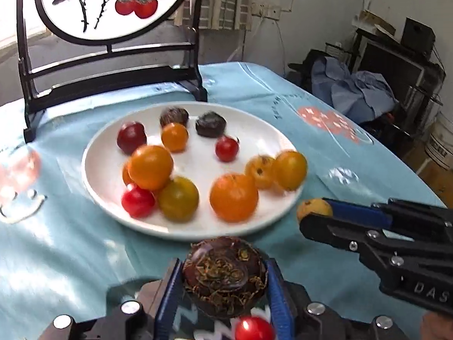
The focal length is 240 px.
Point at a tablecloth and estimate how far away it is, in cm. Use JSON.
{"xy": [31, 251], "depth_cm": 17.1}
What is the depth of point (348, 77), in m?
0.998
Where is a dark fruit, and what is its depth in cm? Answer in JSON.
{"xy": [224, 276], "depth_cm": 10.5}
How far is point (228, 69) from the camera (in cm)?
60.2
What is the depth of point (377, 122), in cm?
81.5
